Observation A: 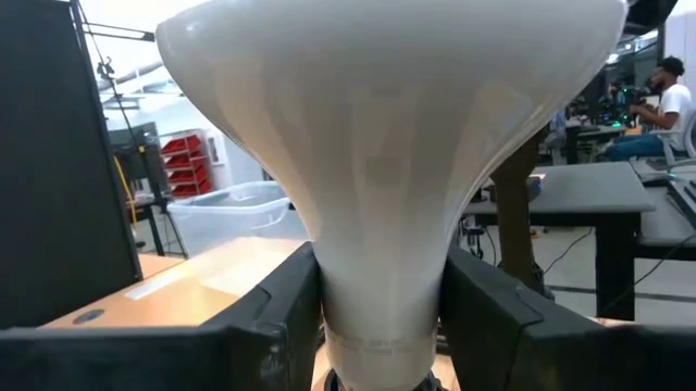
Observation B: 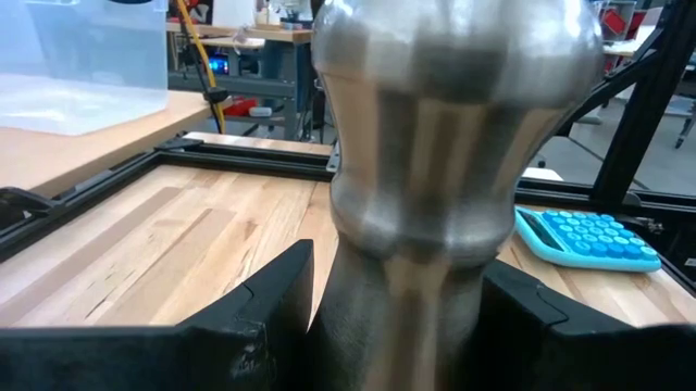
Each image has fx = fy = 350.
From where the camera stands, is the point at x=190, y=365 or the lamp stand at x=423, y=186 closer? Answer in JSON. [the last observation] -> {"value": "point at x=190, y=365"}
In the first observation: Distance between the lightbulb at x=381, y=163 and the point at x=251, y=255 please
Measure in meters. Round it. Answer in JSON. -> {"value_m": 0.87}
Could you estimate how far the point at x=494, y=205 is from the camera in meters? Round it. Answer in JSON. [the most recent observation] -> {"value_m": 0.07}
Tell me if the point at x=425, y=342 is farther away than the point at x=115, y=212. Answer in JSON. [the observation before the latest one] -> {"value": false}
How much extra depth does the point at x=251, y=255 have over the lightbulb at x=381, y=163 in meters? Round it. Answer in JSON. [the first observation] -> {"value_m": 0.82}
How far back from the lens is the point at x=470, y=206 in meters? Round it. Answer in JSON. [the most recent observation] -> {"value_m": 0.06}
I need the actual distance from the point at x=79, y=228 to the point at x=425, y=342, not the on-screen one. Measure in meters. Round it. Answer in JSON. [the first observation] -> {"value_m": 1.18}
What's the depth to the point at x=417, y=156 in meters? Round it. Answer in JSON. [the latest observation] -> {"value_m": 0.06}
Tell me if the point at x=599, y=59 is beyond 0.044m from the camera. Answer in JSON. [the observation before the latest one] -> {"value": true}
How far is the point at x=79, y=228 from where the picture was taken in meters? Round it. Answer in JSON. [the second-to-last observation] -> {"value_m": 0.98}
